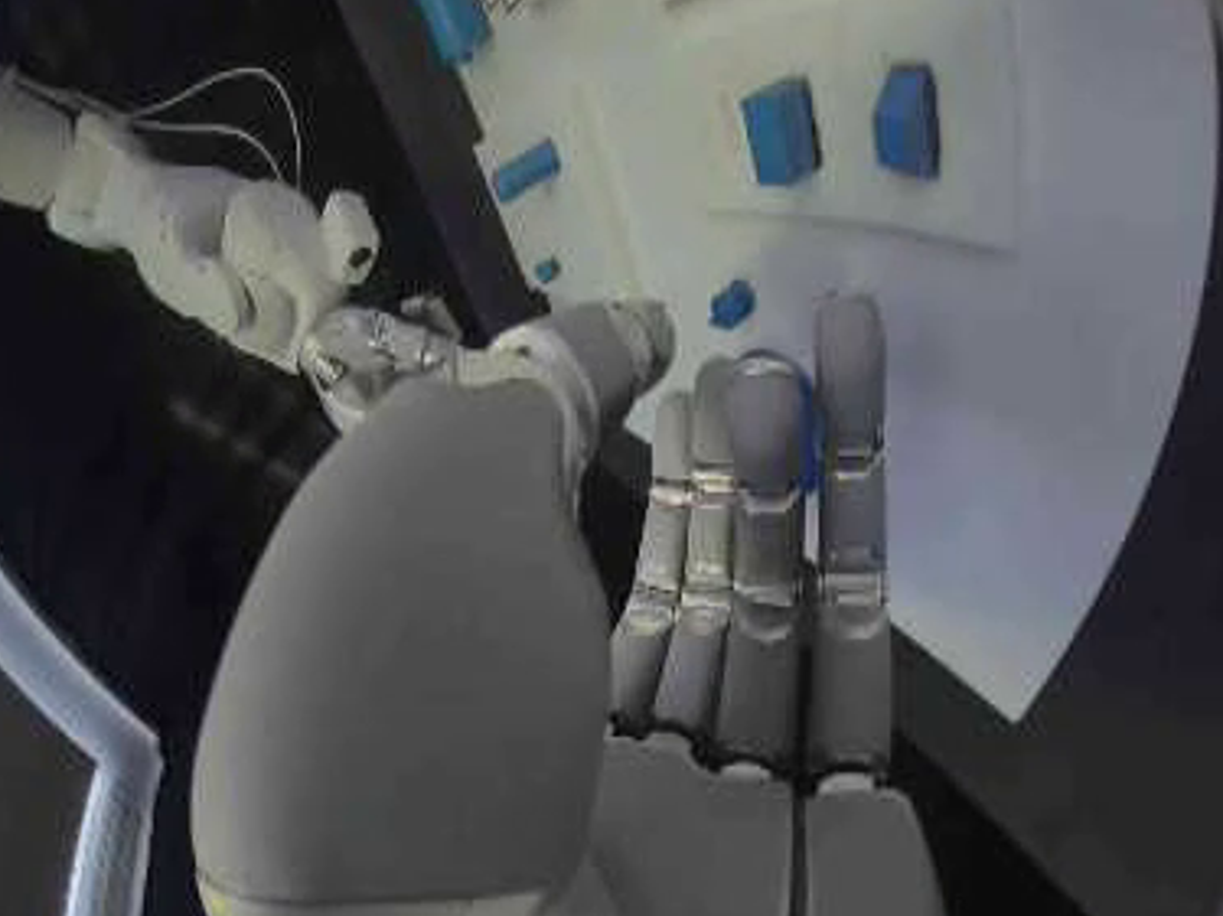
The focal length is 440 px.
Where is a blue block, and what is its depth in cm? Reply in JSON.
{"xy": [781, 132], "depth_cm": 9.7}
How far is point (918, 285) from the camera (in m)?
0.102
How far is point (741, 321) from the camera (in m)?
0.173
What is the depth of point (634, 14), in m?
0.134
